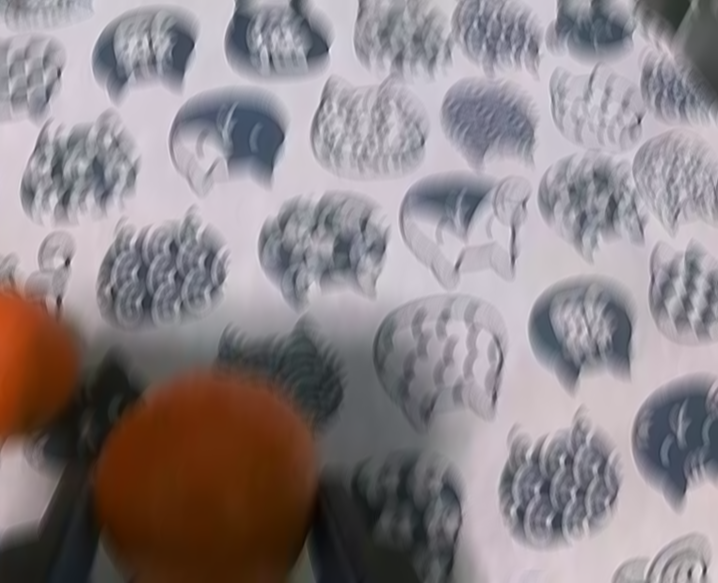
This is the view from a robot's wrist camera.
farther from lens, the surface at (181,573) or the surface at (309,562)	The surface at (309,562).
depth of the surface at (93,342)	16 centimetres.
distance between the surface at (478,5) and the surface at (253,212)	14 centimetres.
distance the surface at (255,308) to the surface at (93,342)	5 centimetres.
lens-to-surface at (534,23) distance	24 centimetres.
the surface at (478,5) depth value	23 centimetres.
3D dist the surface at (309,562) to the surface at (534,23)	24 centimetres.
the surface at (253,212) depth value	19 centimetres.
